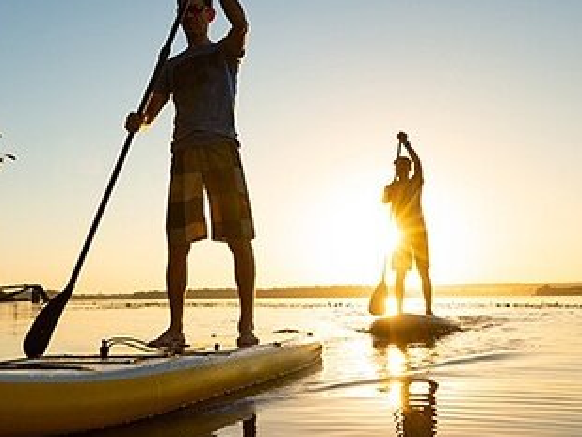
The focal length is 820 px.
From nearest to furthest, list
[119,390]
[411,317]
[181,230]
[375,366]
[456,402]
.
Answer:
[119,390], [456,402], [181,230], [375,366], [411,317]

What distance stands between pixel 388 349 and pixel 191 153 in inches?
239

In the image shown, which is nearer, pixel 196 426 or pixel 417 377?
pixel 196 426

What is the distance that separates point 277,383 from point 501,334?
26.1 ft

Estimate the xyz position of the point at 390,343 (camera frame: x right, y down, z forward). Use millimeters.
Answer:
(1615, 2054, 13773)

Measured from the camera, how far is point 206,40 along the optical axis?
8087 mm

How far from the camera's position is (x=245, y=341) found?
8.12 meters

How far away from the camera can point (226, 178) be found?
780cm

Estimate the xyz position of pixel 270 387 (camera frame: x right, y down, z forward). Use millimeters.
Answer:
(-204, 1581, 7780)

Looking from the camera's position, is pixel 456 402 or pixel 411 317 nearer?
pixel 456 402

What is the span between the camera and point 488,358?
10278 mm

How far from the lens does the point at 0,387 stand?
4.02m

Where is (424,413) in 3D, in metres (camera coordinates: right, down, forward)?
(0.93, 1.37, 5.94)

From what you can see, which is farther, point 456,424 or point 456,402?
point 456,402

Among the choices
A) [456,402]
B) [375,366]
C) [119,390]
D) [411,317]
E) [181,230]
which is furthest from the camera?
[411,317]

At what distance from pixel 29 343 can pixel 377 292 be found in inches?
478

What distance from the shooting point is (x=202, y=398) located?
641cm

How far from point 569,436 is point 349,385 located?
304 cm

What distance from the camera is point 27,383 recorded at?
423cm

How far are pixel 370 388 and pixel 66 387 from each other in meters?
3.59

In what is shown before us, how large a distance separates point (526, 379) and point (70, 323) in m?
17.8

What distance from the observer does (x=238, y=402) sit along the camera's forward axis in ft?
22.2

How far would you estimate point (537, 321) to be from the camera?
2046 cm
